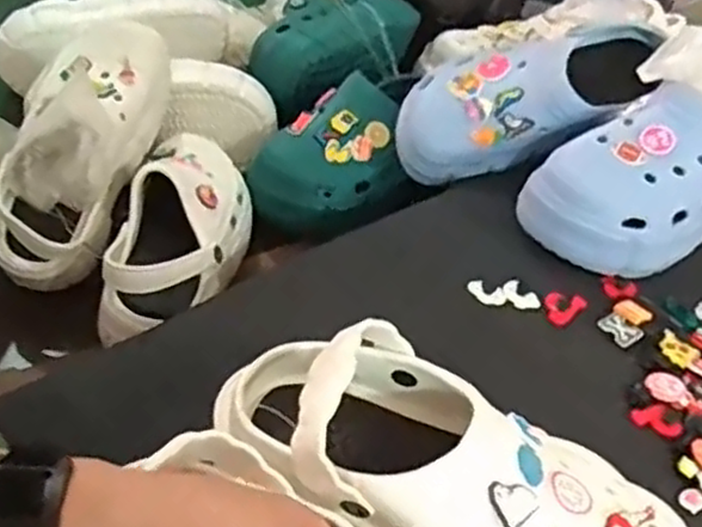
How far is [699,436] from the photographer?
0.559 metres

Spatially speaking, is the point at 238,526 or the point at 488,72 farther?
the point at 488,72

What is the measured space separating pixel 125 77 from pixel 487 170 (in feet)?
1.104

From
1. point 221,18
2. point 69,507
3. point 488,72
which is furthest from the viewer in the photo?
point 221,18

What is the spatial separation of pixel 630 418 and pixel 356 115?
0.368 metres

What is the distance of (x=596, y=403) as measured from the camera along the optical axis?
57.4 cm

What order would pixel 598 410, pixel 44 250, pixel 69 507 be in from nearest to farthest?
pixel 69 507 < pixel 598 410 < pixel 44 250

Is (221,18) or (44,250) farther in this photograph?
(221,18)

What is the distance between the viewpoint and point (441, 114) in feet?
2.361

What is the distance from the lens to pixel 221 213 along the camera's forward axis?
684mm

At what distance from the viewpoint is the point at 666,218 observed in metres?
0.640

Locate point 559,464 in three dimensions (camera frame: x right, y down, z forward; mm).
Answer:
(107, 105, 434)

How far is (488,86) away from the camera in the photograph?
72.6cm

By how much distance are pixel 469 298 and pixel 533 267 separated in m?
0.064

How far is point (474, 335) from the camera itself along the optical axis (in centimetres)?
60.2

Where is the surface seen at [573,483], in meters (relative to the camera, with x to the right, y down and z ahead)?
(0.112, 0.113, 0.427)

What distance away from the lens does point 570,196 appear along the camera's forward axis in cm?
64.2

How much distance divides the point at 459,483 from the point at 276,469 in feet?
0.296

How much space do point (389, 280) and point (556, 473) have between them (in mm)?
228

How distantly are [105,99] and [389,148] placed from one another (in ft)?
0.923

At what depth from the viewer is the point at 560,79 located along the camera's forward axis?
70.0cm

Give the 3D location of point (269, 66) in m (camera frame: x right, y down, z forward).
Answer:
(-0.085, -0.202, 0.812)
